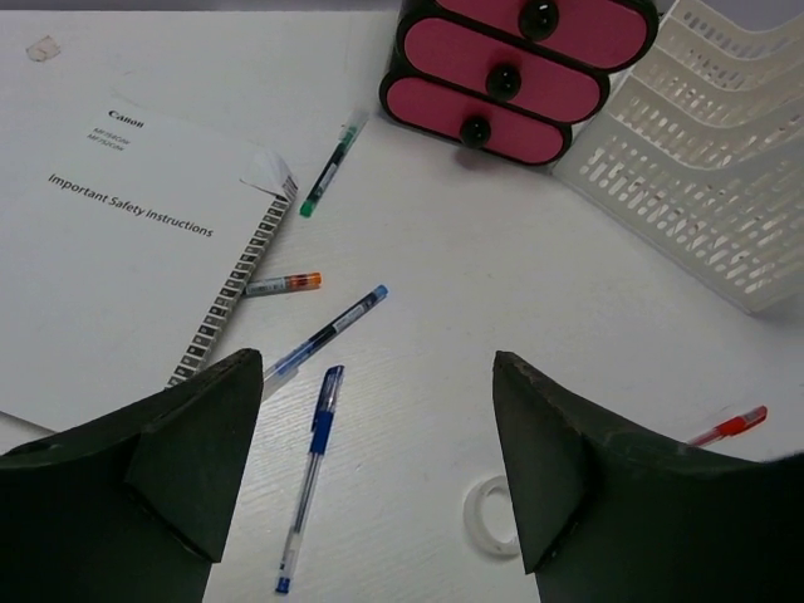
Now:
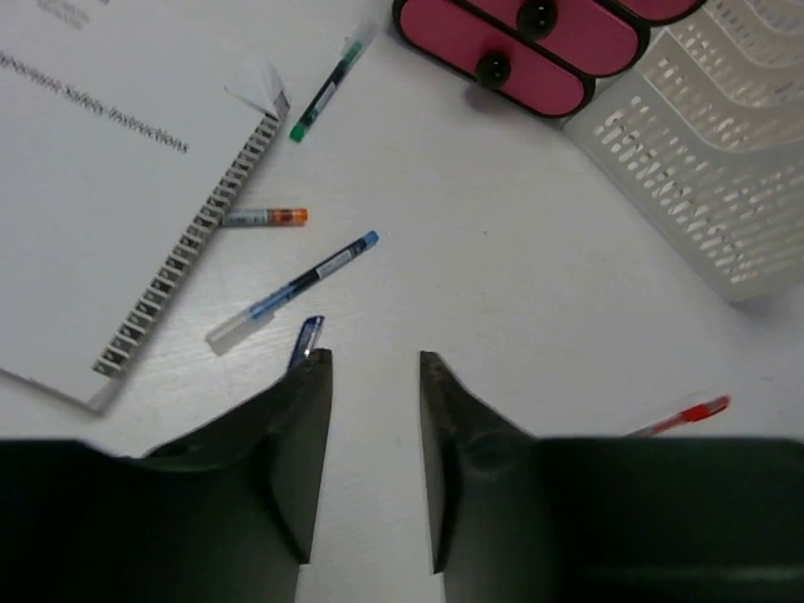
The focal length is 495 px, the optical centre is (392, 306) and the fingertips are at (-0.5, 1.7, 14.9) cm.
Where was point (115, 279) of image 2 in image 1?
[156, 350]
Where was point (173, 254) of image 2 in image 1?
[205, 323]
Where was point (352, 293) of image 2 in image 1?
[368, 343]
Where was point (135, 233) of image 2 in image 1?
[171, 309]
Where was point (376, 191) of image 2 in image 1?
[381, 250]
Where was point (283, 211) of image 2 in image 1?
[298, 277]
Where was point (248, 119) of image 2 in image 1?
[261, 202]
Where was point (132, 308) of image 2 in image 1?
[172, 373]
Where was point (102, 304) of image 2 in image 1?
[146, 371]
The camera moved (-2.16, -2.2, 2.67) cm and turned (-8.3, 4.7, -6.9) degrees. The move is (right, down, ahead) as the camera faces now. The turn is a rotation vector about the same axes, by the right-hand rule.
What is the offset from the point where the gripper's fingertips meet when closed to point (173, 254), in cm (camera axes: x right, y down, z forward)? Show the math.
Same point in image 1: (205, 323)
Lens distortion: small
Without the rotation = (205, 323) rotated by (8.3, -4.7, 6.9) degrees = (159, 224)
Disparity in y = 224 - 254 = -30 px
Pixels from centre = 224 - 306 = -82 px
Depth = (focal length * move down - pixels from centre * move ahead) / disparity = (495 * (-2.2) - (-82) * 2.67) / (-30) = (-1089 - (-218.94)) / (-30) = -870.06 / (-30) = 29.0 cm
Right of the camera = (x - centre x) * depth / focal length = (173 - 392) * 29.0 / 495 = -12.8 cm
Down from the camera = (y - centre y) * depth / focal length = (254 - 306) * 29.0 / 495 = -3.0 cm
Offset = (right, down, depth) - fingertips = (-12.8, -3.0, 29.0) - (-0.5, 1.7, 14.9) = (-12.3, -4.7, 14.1) cm
Between the fingers? no
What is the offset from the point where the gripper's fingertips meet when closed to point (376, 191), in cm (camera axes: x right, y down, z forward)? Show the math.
Same point in image 1: (381, 250)
Lens distortion: small
Without the rotation = (381, 250) rotated by (8.3, -4.7, 6.9) degrees = (351, 172)
Disparity in x = 351 - 376 = -25 px
Pixels from centre = 351 - 392 = -41 px
Depth = (focal length * move right - pixels from centre * move ahead) / disparity = (495 * (-2.16) - (-41) * 2.67) / (-25) = (-1069.2 - (-109.47)) / (-25) = -959.73 / (-25) = 38.4 cm
Right of the camera = (x - centre x) * depth / focal length = (376 - 392) * 38.4 / 495 = -1.2 cm
Down from the camera = (y - centre y) * depth / focal length = (191 - 306) * 38.4 / 495 = -8.9 cm
Offset = (right, down, depth) - fingertips = (-1.2, -8.9, 38.4) - (-0.5, 1.7, 14.9) = (-0.7, -10.6, 23.5) cm
Between the fingers? no
